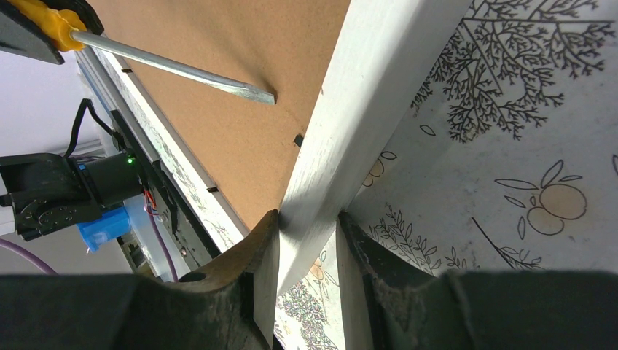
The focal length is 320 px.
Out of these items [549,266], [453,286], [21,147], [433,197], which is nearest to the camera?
[453,286]

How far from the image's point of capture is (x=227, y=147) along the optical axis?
22.3cm

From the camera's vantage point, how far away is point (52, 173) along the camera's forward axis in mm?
367

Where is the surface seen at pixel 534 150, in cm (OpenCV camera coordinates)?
(5.8, -0.7, 8.1)

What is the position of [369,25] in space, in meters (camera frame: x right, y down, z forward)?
(0.014, -0.037, 0.076)

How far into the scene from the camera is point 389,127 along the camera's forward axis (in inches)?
4.13

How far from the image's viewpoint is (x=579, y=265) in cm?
8.3

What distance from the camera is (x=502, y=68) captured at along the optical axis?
0.080 meters

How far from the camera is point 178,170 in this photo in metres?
0.336

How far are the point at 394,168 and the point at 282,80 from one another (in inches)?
2.65

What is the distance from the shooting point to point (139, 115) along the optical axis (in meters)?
0.378

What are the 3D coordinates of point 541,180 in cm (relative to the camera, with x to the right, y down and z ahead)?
(6.1, 0.0, 8.3)

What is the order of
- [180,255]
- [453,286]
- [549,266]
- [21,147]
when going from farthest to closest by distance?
[21,147] > [180,255] > [549,266] > [453,286]

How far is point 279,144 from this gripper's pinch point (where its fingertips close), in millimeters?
45

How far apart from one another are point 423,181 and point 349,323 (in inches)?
2.11

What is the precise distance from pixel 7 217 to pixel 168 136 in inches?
8.07

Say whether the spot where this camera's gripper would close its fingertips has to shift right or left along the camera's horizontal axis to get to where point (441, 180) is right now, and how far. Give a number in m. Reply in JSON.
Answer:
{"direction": "right", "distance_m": 0.044}

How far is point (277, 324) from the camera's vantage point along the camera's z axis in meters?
0.276

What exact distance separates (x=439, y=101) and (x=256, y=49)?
9.5 centimetres

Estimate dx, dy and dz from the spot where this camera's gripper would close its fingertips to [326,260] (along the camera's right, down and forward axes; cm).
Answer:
(0.9, 2.8, 2.8)

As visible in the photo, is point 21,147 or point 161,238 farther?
point 21,147

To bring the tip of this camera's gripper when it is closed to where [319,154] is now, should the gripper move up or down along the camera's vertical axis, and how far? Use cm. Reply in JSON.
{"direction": "up", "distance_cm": 2.6}

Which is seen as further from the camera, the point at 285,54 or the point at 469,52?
the point at 285,54

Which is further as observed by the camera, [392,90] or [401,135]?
[401,135]

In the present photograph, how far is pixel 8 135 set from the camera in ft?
1.958

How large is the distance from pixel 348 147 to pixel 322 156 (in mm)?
11

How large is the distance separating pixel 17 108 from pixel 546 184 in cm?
79.0
